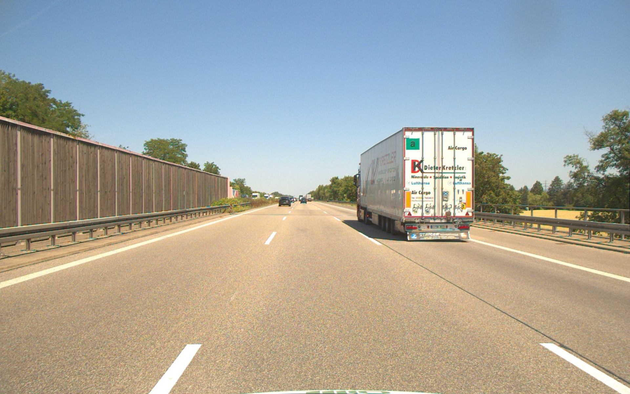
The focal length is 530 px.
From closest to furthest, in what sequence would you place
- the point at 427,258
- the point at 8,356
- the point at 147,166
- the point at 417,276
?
the point at 8,356
the point at 417,276
the point at 427,258
the point at 147,166

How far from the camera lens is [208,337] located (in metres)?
5.86

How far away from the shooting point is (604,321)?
271 inches

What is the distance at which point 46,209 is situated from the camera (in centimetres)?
1657

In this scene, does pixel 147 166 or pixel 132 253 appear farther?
pixel 147 166

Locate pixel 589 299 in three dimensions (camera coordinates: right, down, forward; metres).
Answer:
(4.23, 1.57, 8.31)

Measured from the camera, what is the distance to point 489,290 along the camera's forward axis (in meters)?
9.01

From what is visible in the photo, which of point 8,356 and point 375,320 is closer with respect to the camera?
point 8,356

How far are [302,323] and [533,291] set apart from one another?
455 centimetres

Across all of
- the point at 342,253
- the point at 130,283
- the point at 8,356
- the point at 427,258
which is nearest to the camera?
the point at 8,356

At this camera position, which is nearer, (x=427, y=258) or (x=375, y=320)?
(x=375, y=320)

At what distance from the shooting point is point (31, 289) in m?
8.72

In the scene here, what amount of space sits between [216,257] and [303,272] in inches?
131

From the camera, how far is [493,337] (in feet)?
19.3

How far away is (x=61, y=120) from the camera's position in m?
62.8

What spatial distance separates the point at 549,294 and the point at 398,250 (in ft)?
23.4

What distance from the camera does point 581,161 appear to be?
5992 centimetres

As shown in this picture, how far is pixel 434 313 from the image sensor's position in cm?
719

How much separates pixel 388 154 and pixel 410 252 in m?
8.11

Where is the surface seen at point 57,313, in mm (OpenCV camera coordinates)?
(-3490, 1515, 7055)

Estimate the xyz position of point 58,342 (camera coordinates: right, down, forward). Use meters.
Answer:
(-2.77, 1.50, 5.61)

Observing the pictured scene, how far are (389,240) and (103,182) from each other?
1170cm

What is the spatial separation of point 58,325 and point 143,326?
0.99 m
